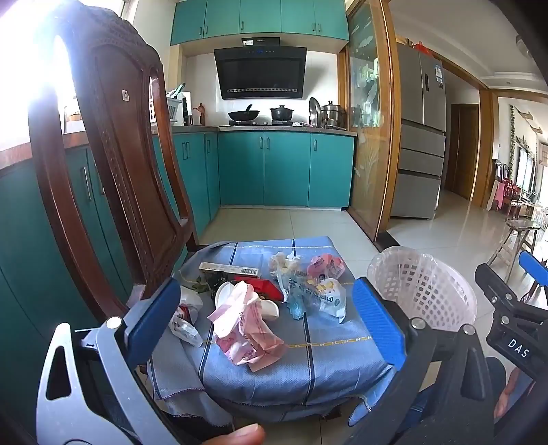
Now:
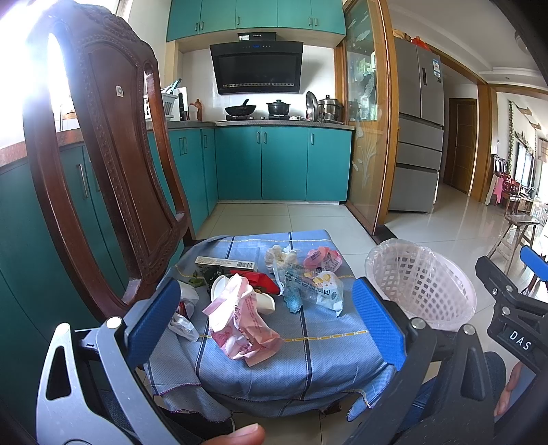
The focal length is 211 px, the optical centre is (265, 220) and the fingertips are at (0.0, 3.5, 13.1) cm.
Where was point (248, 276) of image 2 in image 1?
[252, 282]
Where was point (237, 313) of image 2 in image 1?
[243, 320]
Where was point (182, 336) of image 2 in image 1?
[186, 341]
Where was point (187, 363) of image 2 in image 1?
[190, 368]
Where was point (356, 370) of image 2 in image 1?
[358, 376]
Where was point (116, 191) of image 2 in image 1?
[121, 196]
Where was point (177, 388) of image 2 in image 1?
[180, 393]
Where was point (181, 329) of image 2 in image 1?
[185, 334]
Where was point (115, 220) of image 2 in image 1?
[119, 225]
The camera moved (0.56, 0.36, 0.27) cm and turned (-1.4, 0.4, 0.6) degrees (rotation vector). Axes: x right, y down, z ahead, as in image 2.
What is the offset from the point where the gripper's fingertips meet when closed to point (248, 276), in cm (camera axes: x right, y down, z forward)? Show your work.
In image 1: (252, 282)
Lens distortion: small
Corrected for the turn = (252, 282) rotated by (1.4, -0.4, -0.6) degrees = (251, 277)
Parallax in x = 251 - 248 = 3 px, too small to triangulate
Depth ~ 36.9 cm
Right of the camera ~ -3.1 cm
Down from the camera ~ 10.0 cm
Offset = (right, down, depth) - fingertips = (-3.1, 10.0, 36.9) - (0.0, 3.5, 13.1) = (-3.1, 6.5, 23.8) cm
Would closing now pinch that exact spot? no
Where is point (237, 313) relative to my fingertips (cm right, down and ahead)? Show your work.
In image 1: (243, 320)
Lens distortion: small
Corrected for the turn = (243, 320) rotated by (1.4, -0.4, -0.6) degrees = (243, 314)
Parallax in x = 243 - 237 = 6 px, too small to triangulate
Depth ~ 23.5 cm
Right of the camera ~ -3.3 cm
Down from the camera ~ 11.2 cm
Offset = (right, down, depth) - fingertips = (-3.3, 11.2, 23.5) - (0.0, 3.5, 13.1) = (-3.3, 7.7, 10.4) cm
Would closing now pinch that exact spot? no
